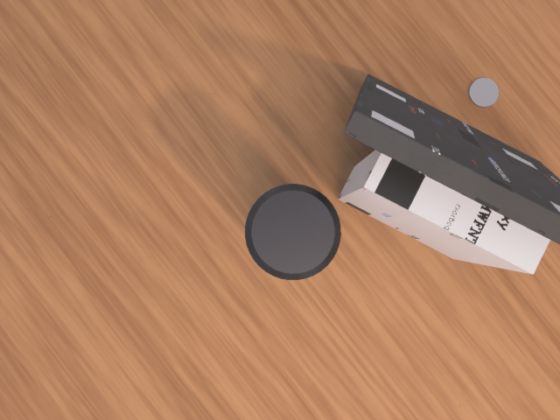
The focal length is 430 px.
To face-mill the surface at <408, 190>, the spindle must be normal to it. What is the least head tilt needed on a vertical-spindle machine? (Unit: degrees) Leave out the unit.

0

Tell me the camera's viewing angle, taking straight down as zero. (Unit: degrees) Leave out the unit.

2

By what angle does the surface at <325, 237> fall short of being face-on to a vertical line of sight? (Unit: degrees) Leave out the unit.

0

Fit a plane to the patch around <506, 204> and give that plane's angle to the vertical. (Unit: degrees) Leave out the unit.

61

